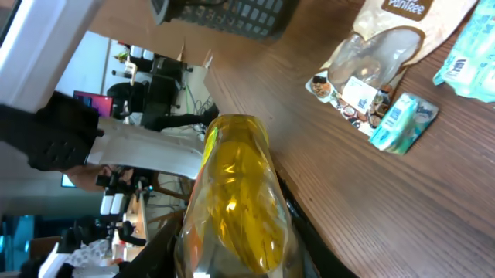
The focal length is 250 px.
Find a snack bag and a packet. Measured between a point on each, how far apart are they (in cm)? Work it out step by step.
Snack bag: at (403, 27), depth ≈ 34.9 cm
Packet: at (410, 116), depth ≈ 29.5 cm
Difference in the image plane ≈ 13.3 cm
Depth difference = 34.9 − 29.5 = 5.4 cm
Straight-line distance = √(difference in the image plane² + depth difference²) = √(13.3² + 5.4²) = 14.4 cm
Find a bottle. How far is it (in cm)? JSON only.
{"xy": [253, 248], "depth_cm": 7.5}
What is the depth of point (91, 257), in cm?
129.6
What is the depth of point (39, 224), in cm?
424.6
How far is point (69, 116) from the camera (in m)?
0.341
